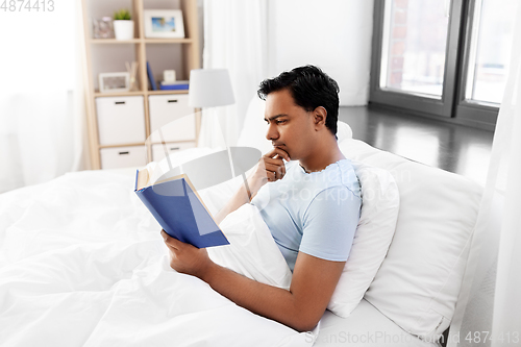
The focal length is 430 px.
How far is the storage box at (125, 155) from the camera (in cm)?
318.4
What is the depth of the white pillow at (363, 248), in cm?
109.2
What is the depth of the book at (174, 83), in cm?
323.6
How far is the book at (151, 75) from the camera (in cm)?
316.8
